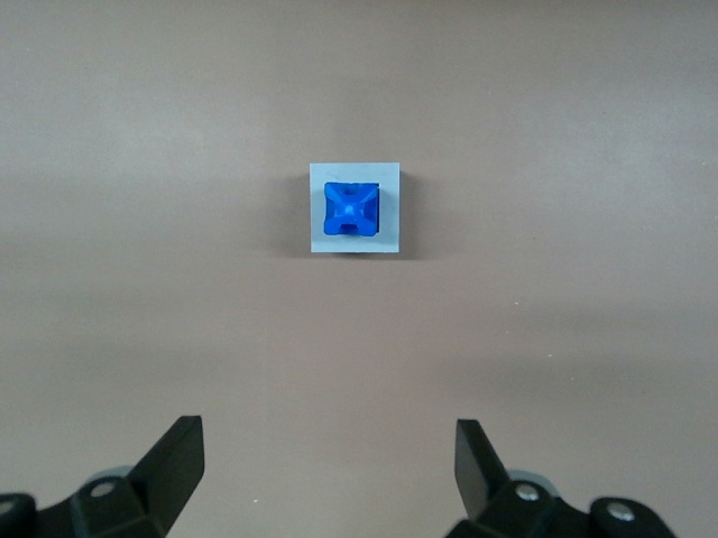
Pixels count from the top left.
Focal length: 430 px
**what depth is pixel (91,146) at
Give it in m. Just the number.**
0.512

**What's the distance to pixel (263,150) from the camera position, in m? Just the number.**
0.507

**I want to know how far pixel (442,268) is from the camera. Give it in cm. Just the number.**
52.0

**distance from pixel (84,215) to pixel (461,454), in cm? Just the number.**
55.3

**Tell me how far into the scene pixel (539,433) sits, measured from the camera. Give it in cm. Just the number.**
54.5

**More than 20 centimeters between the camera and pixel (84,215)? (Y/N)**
Y

